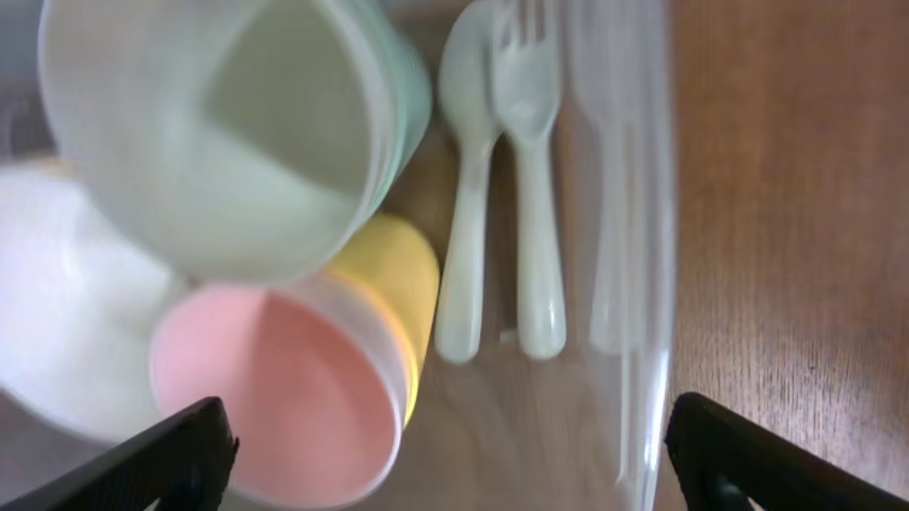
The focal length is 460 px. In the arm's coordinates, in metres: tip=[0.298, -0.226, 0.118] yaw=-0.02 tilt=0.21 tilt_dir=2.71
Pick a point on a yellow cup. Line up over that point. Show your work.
Yellow cup: at (387, 263)
Spot straight below the gripper: (508, 232)
Gap right in the image ≈ -0.035 m
Gap up in the image ≈ 0.006 m (as if seen from straight overhead; perspective puts the point's pixel below the landing spot)
Image right, in the arm's axes = (cos(yaw), sin(yaw)) = (cos(-0.02), sin(-0.02)) = (1.000, -0.020)
Image up, in the arm's axes = (-sin(yaw), cos(yaw)) = (0.020, 1.000)
Move = gap right * image right + gap up * image up = -0.035 * (1.000, -0.020) + 0.006 * (0.020, 1.000) = (-0.035, 0.007) m
New position = tip + move = (0.298, -0.226) + (-0.035, 0.007) = (0.263, -0.219) m
Distance to move = sqrt((-0.035)^2 + 0.007^2) = 0.036 m
Already lined up (within 0.02 m)? 0.036 >= 0.02, so no
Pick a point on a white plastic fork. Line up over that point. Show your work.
White plastic fork: at (526, 73)
Spot straight below the gripper: (508, 232)
Gap right in the image ≈ 0.004 m
Gap up in the image ≈ 0.068 m
Image right, in the arm's axes = (cos(yaw), sin(yaw)) = (cos(-0.02), sin(-0.02)) = (1.000, -0.020)
Image up, in the arm's axes = (-sin(yaw), cos(yaw)) = (0.020, 1.000)
Move = gap right * image right + gap up * image up = 0.004 * (1.000, -0.020) + 0.068 * (0.020, 1.000) = (0.005, 0.068) m
New position = tip + move = (0.298, -0.226) + (0.005, 0.068) = (0.303, -0.158) m
Distance to move = sqrt(0.005^2 + 0.068^2) = 0.068 m
Already lined up (within 0.02 m)? 0.068 >= 0.02, so no
